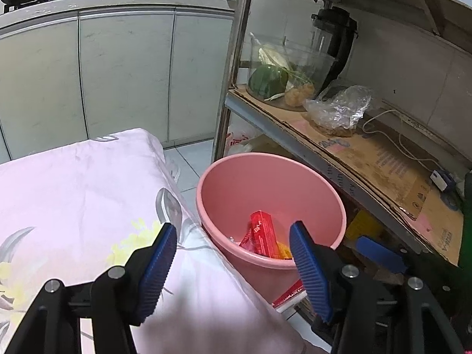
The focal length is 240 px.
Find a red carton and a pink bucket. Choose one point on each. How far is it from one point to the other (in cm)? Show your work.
Red carton: pixel (264, 237), depth ≈ 43.1 cm
Pink bucket: pixel (236, 185), depth ≈ 42.6 cm
Offset in the image plane ≈ 11.3 cm
Depth offset = 43.1 - 42.6 = 0.5 cm
Total distance = sqrt(offset in the image plane^2 + depth offset^2) = sqrt(11.3^2 + 0.5^2) = 11.3 cm
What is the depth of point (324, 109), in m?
0.46
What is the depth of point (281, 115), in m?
0.51
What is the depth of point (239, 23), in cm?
51.7
